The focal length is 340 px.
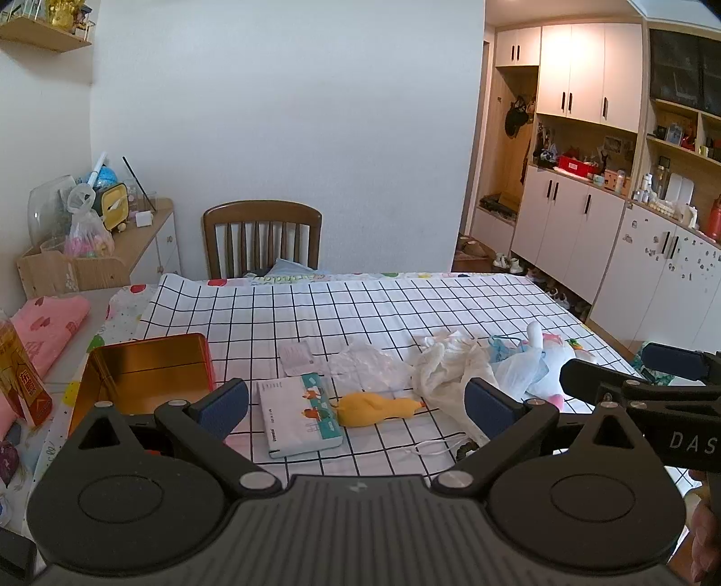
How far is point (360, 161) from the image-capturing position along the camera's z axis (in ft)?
4.246

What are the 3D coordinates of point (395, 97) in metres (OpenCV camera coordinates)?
(0.156, -0.821, 1.190)

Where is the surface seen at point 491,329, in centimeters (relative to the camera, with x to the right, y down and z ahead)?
(25.9, 5.7, 61.9)

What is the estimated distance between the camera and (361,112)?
3.906ft

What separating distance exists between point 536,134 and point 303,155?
218.5cm

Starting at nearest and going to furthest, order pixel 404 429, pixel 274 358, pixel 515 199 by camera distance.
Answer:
pixel 404 429 → pixel 274 358 → pixel 515 199

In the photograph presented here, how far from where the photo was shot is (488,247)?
3.099 metres

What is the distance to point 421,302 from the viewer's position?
2.249 ft

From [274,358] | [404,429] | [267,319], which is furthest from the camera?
[267,319]

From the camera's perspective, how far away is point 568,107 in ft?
6.092

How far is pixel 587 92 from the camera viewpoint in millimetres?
1645

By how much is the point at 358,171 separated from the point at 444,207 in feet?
1.516

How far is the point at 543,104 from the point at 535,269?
4.665ft

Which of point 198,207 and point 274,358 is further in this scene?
point 198,207

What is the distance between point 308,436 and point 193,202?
3.712ft

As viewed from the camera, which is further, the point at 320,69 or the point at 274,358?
the point at 320,69

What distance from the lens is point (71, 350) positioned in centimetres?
43.2

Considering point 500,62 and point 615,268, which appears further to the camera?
point 500,62

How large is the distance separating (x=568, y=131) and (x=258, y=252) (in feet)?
8.575

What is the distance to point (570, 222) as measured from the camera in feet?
6.901

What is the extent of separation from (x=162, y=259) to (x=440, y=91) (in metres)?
1.278

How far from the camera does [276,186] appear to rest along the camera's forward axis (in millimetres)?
1247

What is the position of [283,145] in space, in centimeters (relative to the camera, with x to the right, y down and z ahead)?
(-28.3, -58.8, 117.4)
